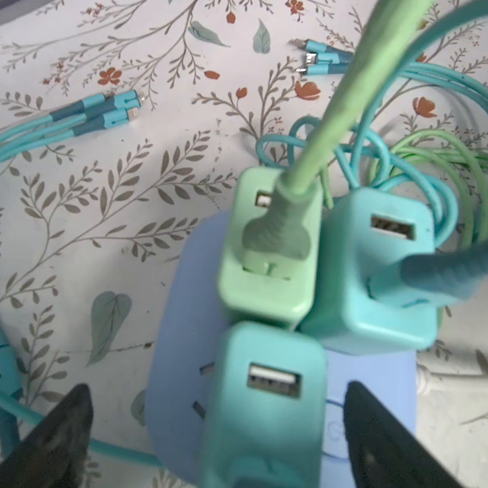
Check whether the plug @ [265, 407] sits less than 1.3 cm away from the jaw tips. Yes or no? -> No
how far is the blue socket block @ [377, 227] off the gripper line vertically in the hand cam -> 4.2 cm up
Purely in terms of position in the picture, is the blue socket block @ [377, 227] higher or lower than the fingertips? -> Higher
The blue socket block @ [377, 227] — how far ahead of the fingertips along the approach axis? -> 2.2 cm
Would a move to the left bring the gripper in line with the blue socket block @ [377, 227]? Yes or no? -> No
